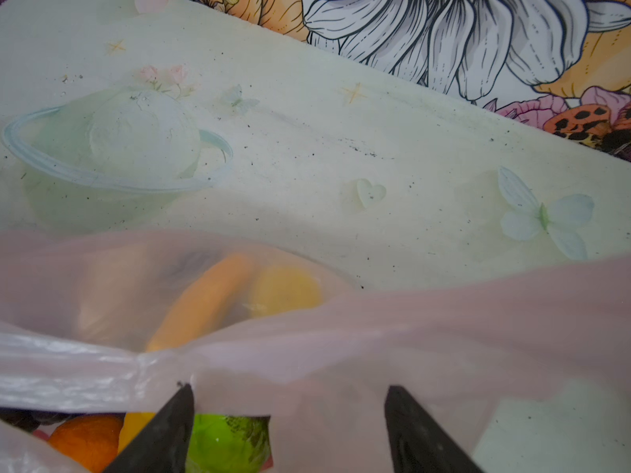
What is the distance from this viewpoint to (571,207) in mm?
323

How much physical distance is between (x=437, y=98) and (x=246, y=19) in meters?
0.290

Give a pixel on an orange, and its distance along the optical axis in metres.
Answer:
(87, 438), 0.153 metres

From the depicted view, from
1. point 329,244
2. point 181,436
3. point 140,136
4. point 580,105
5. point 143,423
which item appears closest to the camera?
point 181,436

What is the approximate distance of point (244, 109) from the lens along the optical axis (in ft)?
1.090

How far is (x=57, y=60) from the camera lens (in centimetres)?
33.4

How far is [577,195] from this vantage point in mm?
330

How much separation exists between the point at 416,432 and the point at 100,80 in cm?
46.6

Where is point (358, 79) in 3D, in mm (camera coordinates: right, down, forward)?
(54, -192, 366)

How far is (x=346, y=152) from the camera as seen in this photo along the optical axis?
0.322m

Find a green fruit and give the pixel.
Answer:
(226, 442)

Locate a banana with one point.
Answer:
[202, 303]

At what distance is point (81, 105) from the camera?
312mm

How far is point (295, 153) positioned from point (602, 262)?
0.338 metres

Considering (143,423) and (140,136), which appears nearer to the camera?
(143,423)

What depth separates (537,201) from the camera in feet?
1.055

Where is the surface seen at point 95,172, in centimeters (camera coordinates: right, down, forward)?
(-25.0, -6.8, 28.1)

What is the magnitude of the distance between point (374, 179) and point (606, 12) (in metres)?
0.233

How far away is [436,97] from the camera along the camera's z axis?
1.200 ft

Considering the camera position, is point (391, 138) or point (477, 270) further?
point (391, 138)
